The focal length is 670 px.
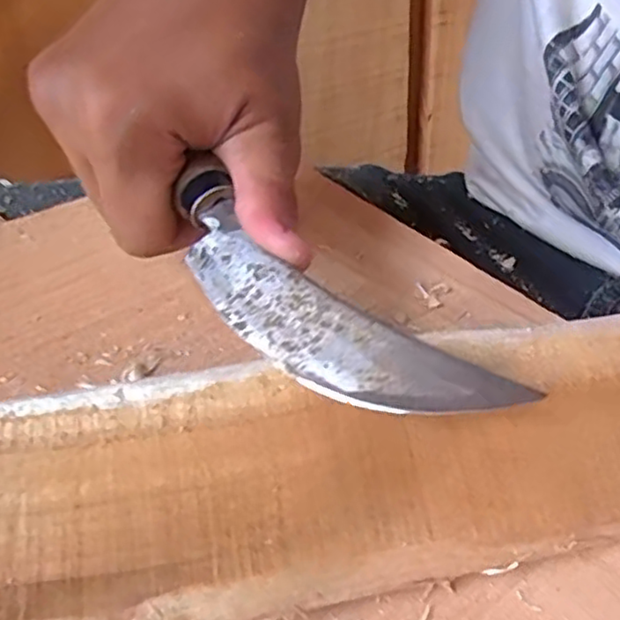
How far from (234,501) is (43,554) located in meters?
0.039

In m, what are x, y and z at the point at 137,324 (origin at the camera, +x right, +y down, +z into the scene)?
(-0.056, 0.006, 0.237)

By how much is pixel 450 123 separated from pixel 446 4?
0.098 m

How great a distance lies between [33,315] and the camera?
0.246 m

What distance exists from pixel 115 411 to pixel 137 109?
0.087 m

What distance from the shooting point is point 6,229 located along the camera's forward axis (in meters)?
0.295

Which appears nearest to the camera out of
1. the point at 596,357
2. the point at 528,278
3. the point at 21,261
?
the point at 596,357

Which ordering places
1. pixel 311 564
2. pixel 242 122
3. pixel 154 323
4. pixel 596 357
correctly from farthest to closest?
pixel 154 323, pixel 242 122, pixel 596 357, pixel 311 564

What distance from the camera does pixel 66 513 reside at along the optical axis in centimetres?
14.8

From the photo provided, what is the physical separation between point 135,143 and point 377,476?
117mm

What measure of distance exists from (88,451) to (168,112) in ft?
0.324

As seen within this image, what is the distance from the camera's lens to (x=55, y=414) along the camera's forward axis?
16.0 centimetres

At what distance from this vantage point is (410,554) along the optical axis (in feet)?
0.459

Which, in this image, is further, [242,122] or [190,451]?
[242,122]

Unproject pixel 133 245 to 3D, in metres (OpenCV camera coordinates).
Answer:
(-0.054, -0.020, 0.224)

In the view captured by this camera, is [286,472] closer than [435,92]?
Yes

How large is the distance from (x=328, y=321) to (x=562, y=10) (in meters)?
0.192

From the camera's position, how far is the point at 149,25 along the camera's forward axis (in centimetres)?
21.4

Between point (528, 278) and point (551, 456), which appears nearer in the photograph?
point (551, 456)

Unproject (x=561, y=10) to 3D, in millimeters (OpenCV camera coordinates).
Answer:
(105, -124, 272)

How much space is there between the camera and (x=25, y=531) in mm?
147

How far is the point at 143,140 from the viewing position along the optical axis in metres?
0.200

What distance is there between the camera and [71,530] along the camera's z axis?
0.146 meters
